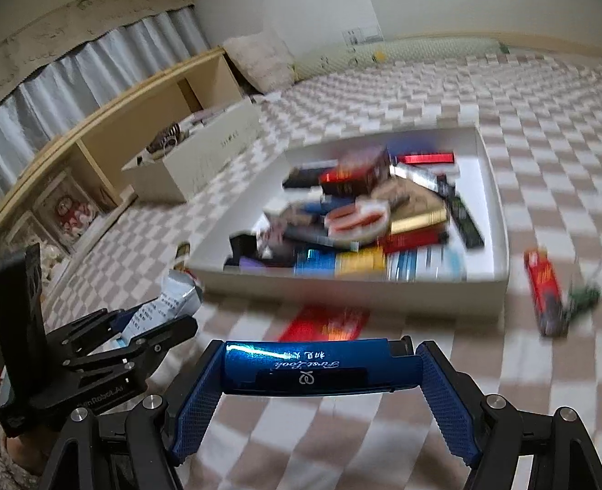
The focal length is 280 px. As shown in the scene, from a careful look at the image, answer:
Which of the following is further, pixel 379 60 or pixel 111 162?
pixel 379 60

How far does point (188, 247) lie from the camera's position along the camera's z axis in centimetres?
40.9

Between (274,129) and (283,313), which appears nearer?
(283,313)

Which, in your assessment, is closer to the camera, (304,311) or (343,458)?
(343,458)

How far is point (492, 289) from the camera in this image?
0.479 feet

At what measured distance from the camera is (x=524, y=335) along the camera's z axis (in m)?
0.143

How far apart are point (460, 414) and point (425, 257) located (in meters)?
0.163

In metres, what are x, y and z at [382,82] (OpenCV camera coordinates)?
(0.236, -0.501, 0.734)

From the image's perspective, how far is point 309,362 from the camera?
100mm

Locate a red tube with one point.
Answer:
(545, 291)

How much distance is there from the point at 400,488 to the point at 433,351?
9.7 cm

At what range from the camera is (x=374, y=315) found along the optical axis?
0.702ft

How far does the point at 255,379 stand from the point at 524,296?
20.1cm

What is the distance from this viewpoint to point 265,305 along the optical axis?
0.271 m

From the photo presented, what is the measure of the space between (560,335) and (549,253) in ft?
0.270

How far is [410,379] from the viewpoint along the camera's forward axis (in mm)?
95

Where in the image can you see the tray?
(499, 211)

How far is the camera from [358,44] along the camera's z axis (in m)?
1.006

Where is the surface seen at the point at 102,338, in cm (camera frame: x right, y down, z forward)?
(-17.1, 7.3, 18.5)
